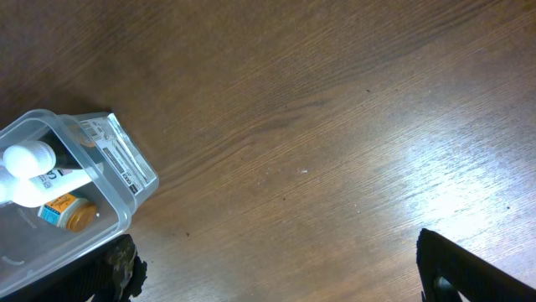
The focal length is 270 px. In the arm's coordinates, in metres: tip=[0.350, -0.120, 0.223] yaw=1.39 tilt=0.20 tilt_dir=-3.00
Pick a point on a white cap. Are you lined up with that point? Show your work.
White cap: at (30, 155)
Spot straight below the gripper: (279, 132)
Error right in the picture ~ -0.203 m
Error up in the picture ~ -0.004 m
Picture right, in the arm's axes = (cos(yaw), sin(yaw)) = (cos(1.39), sin(1.39)) = (0.180, 0.984)
Picture up, in the arm's axes = (-sin(yaw), cos(yaw)) = (-0.984, 0.180)
Move = error right * picture right + error up * picture up = -0.203 * (0.180, 0.984) + (-0.004) * (-0.984, 0.180) = (-0.033, -0.200) m
Target = tip + move = (0.350, -0.120) + (-0.033, -0.200) = (0.317, -0.320) m
Length of the move = sqrt((-0.033)**2 + (-0.200)**2) = 0.203 m
Lined up (within 0.02 m)? 0.203 >= 0.02, so no
